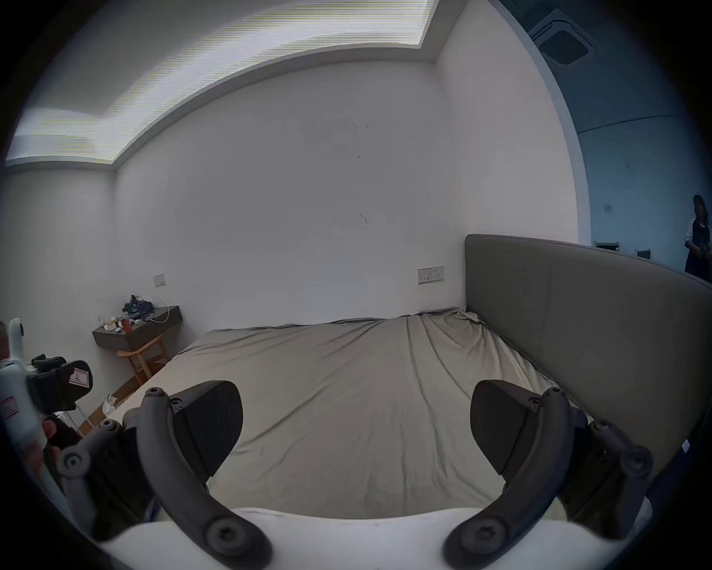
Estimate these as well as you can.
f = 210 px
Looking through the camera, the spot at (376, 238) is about 4.1ft away.
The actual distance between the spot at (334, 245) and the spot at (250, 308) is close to 2.5ft.
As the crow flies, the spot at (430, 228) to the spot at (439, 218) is 0.3ft.
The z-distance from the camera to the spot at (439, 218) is 4.0ft.
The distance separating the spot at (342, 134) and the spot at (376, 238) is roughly 2.3ft.
